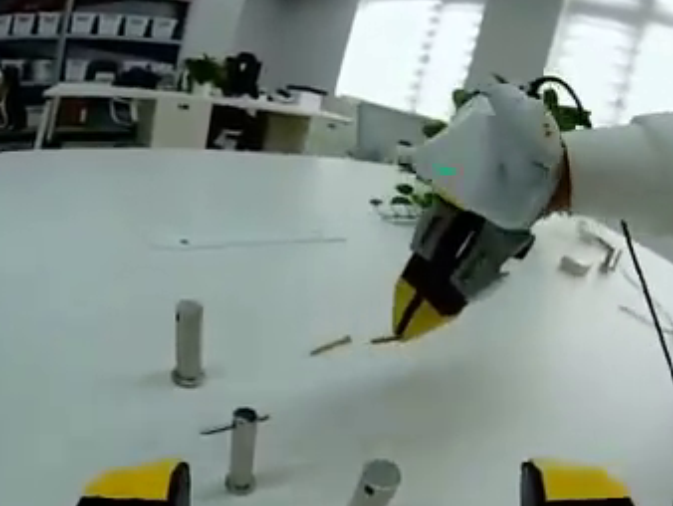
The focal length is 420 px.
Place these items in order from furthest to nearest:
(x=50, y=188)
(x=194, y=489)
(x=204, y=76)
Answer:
(x=204, y=76) → (x=50, y=188) → (x=194, y=489)

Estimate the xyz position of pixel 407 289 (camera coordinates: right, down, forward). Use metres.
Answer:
(0.053, 0.027, 0.311)

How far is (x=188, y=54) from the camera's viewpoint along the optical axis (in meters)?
4.728

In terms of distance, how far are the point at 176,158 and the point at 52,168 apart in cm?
30.4

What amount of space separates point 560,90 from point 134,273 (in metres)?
2.738

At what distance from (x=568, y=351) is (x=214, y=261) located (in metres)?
0.465

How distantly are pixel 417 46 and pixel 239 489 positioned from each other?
12.627ft

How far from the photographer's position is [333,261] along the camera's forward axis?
0.567m

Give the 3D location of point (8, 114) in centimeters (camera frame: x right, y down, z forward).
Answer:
(-327.9, -145.2, 310.5)

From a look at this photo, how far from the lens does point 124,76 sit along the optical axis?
10.219 ft

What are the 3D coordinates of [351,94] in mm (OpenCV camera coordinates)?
(148, -1651, 4168)

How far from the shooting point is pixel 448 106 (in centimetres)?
315.2

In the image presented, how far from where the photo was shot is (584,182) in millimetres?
243

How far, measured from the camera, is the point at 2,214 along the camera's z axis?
18.58 inches

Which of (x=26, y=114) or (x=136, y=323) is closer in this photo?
(x=136, y=323)

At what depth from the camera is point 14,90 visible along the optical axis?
3119 mm

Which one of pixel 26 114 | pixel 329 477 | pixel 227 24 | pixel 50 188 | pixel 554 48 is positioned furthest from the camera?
pixel 227 24

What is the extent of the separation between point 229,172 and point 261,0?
5.202 metres

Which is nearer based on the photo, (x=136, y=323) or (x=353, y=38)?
(x=136, y=323)

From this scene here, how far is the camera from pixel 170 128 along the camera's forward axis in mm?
2716

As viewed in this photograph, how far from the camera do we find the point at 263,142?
12.477 feet

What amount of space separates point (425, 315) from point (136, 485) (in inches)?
9.73

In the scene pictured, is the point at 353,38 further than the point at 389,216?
Yes
